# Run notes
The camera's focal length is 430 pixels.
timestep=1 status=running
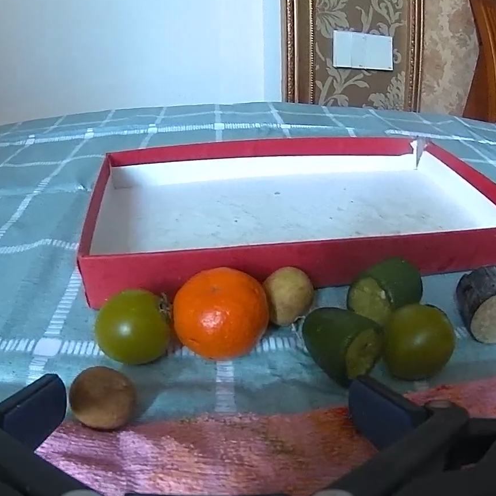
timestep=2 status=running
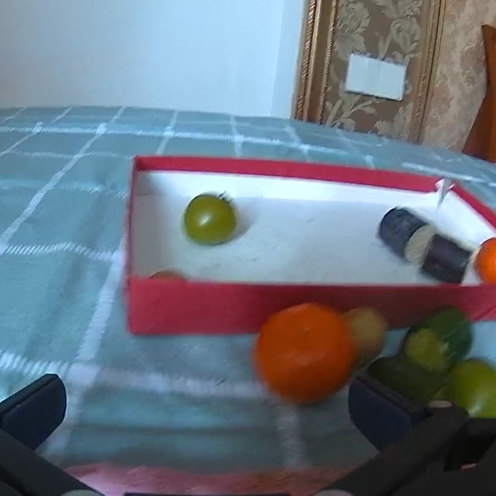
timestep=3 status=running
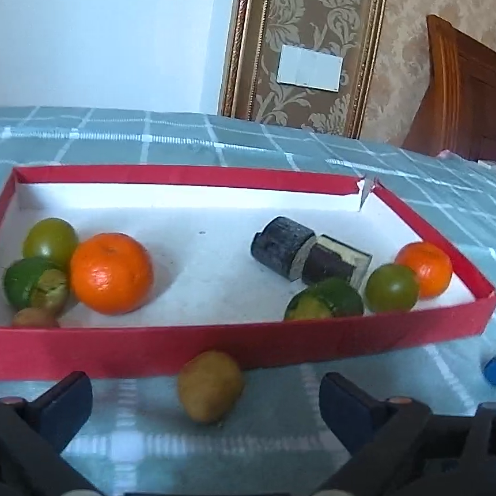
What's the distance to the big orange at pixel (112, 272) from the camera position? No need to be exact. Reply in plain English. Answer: The big orange at pixel (112, 272) sits about 20 cm away.
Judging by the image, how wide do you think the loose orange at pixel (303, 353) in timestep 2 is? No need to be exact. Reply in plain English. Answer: Around 4 cm across.
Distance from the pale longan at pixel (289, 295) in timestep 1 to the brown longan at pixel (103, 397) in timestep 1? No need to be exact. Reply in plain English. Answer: Just about 10 cm.
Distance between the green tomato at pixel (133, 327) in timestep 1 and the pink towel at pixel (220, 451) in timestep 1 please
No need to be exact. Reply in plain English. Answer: Roughly 7 cm in a straight line.
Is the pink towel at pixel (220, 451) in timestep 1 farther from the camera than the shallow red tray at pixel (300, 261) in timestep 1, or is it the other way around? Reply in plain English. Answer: My answer is the shallow red tray.
